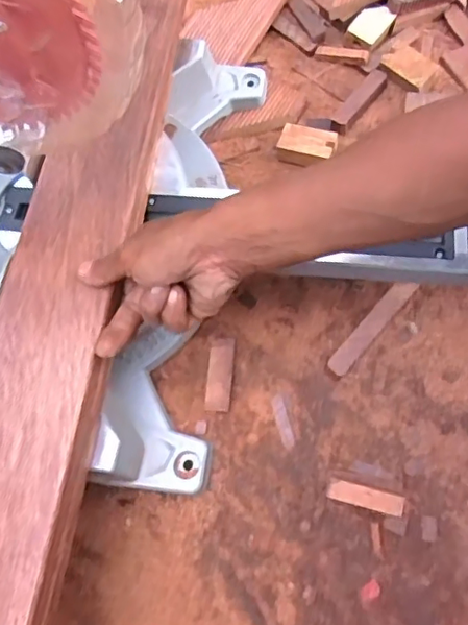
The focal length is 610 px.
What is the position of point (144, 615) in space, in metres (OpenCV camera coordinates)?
(-0.066, 0.231, 0.542)

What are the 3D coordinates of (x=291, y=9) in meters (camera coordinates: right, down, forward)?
(0.070, -0.378, 0.706)

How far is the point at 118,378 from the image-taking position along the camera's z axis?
1.848 ft

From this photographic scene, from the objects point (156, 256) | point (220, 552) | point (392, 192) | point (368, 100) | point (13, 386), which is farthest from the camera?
point (368, 100)

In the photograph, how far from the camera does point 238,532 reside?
551 millimetres

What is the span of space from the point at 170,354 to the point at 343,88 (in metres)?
0.356

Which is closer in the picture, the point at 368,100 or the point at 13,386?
the point at 13,386

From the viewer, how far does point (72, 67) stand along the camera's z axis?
0.319 metres

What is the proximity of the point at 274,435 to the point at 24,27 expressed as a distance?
39.7cm

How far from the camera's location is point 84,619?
0.540m

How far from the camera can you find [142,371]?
568 mm

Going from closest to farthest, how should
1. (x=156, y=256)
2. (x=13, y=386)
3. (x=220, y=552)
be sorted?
(x=156, y=256), (x=13, y=386), (x=220, y=552)

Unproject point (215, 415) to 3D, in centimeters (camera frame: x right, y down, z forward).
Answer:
(-1.4, 8.8, 57.3)

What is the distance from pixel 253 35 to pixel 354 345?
39.1 cm

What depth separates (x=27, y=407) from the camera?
19.07 inches

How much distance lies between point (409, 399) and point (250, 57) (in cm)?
43.2

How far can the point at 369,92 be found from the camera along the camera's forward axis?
0.642 metres

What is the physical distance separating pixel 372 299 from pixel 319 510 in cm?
19.1

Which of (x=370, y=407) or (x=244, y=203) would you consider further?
(x=370, y=407)

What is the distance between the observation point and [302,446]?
0.562 m

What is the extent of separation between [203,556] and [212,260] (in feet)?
0.844

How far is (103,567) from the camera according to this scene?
55.4cm

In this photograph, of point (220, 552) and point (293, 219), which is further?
point (220, 552)
